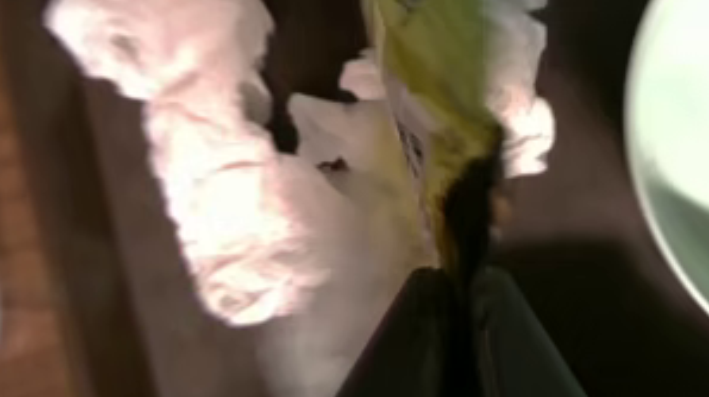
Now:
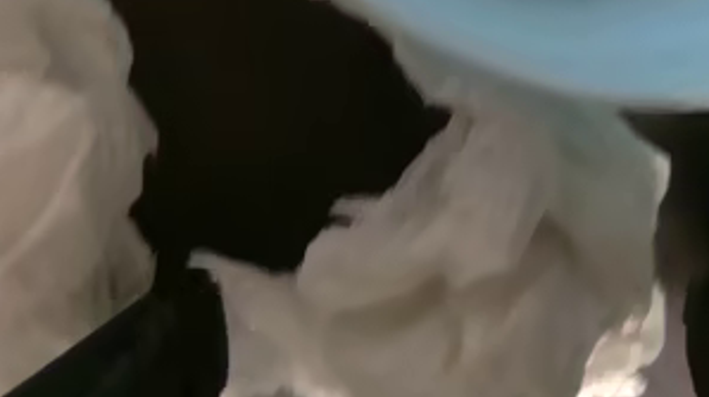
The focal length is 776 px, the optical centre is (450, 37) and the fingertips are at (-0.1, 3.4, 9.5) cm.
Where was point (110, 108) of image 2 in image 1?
[249, 4]
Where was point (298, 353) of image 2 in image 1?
[350, 135]
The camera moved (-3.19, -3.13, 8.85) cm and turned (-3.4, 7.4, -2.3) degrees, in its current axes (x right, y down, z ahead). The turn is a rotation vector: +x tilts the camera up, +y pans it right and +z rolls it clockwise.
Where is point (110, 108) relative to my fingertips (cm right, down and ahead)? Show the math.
Match in image 1: (249, 4)
Lens distortion: small
Corrected for the turn = (249, 4) rotated by (3.4, -7.4, 2.3) degrees = (139, -55)
Disparity in y = -55 - 108 = -163 px
Pixels from centre = -55 - 37 = -92 px
Depth = (focal length * move down - pixels from centre * move ahead) / disparity = (776 * (-3.13) - (-92) * 8.85) / (-163) = (-2428.88 - (-814.2)) / (-163) = -1614.68 / (-163) = 9.9 cm
Right of the camera = (x - centre x) * depth / focal length = (110 - 450) * 9.9 / 776 = -4.3 cm
Down from the camera = (y - centre y) * depth / focal length = (108 - 37) * 9.9 / 776 = 0.9 cm
From the fingertips = (right, down, depth) - fingertips = (-4.3, 0.9, 9.9) - (-0.1, 3.4, 9.5) = (-4.2, -2.5, 0.4) cm
Between the fingers? no
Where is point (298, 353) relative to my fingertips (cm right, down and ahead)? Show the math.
Match in image 1: (350, 135)
Lens distortion: small
Corrected for the turn = (350, 135) rotated by (3.4, -7.4, 2.3) degrees = (244, 84)
Disparity in y = 84 - 353 = -269 px
Pixels from centre = 84 - 37 = 47 px
Depth = (focal length * move down - pixels from centre * move ahead) / disparity = (776 * (-3.13) - 47 * 8.85) / (-269) = (-2428.88 - 415.95) / (-269) = -2844.83 / (-269) = 10.6 cm
Right of the camera = (x - centre x) * depth / focal length = (298 - 450) * 10.6 / 776 = -2.1 cm
Down from the camera = (y - centre y) * depth / focal length = (353 - 37) * 10.6 / 776 = 4.3 cm
From the fingertips = (right, down, depth) - fingertips = (-2.1, 4.3, 10.6) - (-0.1, 3.4, 9.5) = (-2.0, 0.9, 1.1) cm
Between the fingers? maybe
